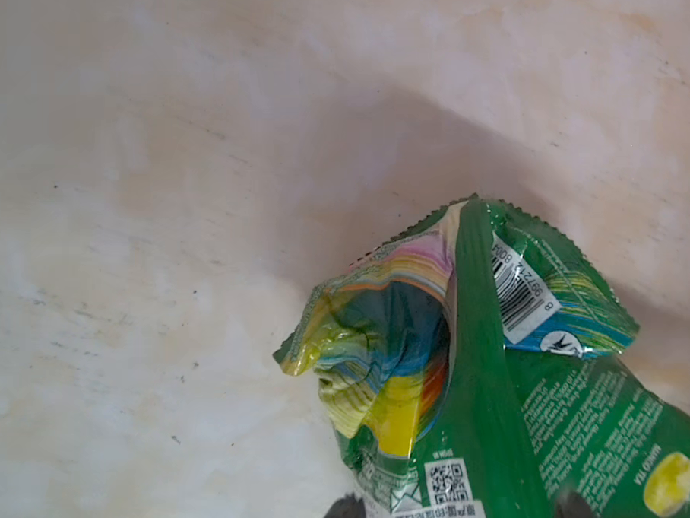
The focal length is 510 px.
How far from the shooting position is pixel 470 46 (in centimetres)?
17.8

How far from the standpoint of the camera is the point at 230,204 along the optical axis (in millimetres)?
176

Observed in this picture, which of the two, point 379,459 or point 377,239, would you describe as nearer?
point 379,459

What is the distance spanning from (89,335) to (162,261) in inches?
1.13

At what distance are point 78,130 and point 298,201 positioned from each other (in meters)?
0.067

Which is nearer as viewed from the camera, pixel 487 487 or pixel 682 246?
pixel 487 487

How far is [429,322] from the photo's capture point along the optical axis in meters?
0.125

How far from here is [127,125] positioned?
6.83 inches

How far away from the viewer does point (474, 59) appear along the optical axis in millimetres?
178

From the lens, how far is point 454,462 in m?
0.119

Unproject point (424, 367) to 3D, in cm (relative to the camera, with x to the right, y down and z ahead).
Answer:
(2.1, 2.5, 12.4)

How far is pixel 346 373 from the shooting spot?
136 mm

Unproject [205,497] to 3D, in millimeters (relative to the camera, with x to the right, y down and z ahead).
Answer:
(-41, 70, 177)

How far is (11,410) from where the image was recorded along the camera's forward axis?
0.174 metres

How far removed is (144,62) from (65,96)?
24 mm

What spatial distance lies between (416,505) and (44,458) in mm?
115

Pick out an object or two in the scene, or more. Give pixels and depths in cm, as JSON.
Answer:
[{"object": "green packet", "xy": [504, 435], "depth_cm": 11.3}]

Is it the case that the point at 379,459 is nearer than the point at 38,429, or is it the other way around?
the point at 379,459
